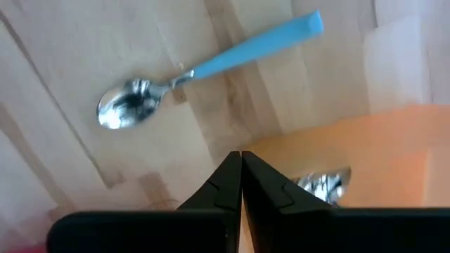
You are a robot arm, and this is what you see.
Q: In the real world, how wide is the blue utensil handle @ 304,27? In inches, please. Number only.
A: 0.6
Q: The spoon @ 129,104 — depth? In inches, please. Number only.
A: 6.3
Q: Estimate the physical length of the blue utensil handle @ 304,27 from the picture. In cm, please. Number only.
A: 8.8
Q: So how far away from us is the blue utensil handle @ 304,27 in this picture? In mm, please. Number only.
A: 144
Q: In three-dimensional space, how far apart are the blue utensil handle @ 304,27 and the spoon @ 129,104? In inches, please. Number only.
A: 5.0
